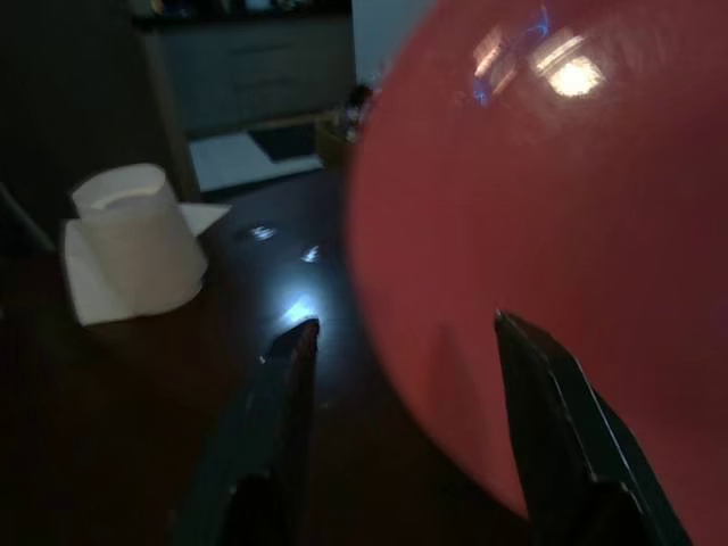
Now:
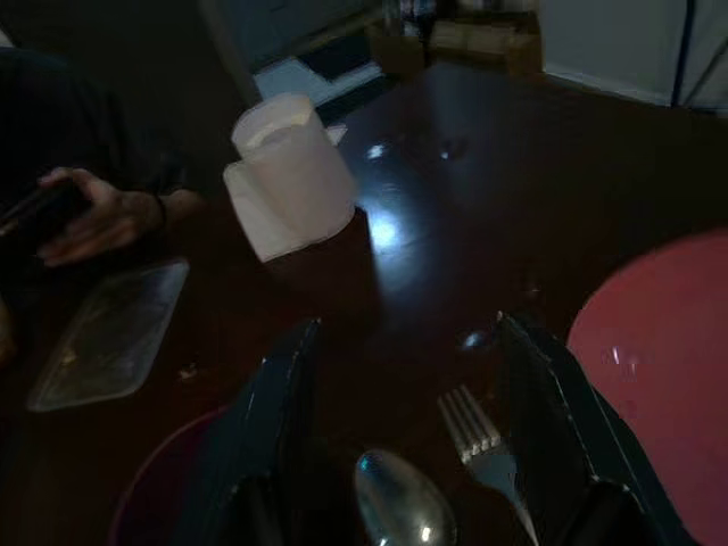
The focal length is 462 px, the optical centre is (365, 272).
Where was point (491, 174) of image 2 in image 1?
[337, 280]
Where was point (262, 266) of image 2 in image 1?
[81, 329]
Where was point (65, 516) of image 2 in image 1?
out of view
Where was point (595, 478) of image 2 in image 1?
on the gripper
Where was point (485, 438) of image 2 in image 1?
out of view
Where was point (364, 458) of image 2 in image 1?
out of view
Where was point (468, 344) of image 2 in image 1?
hidden
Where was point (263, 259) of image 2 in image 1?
[84, 322]
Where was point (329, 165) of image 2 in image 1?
[173, 241]
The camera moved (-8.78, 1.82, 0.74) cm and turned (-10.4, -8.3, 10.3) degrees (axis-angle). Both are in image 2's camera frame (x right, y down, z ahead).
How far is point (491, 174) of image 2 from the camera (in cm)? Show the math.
Same point in image 1: (337, 280)
Lens distortion: small
Without the rotation = (337, 280) rotated by (10.4, 8.3, -10.3) degrees = (398, 195)
Parallax in x = 398 - 491 = -93 px
Pixels from centre = 398 - 365 = 33 px
Depth = (focal length × move right - pixels from centre × move ahead) / parallax = (462 × (-8.78) - 33 × 0.74) / (-93) = (-4056.36 - 24.42) / (-93) = -4080.78 / (-93) = 43.9 cm
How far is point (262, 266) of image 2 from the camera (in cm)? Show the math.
Same point in image 1: (81, 329)
Lens distortion: small
Without the rotation = (81, 329) rotated by (10.4, 8.3, -10.3) degrees = (175, 284)
Parallax in x = 175 - 262 = -87 px
Pixels from centre = 175 - 365 = -190 px
Depth = (focal length × move right - pixels from centre × move ahead) / parallax = (462 × (-8.78) - (-190) × 0.74) / (-87) = (-4056.36 - (-140.6)) / (-87) = -3915.76 / (-87) = 45.0 cm
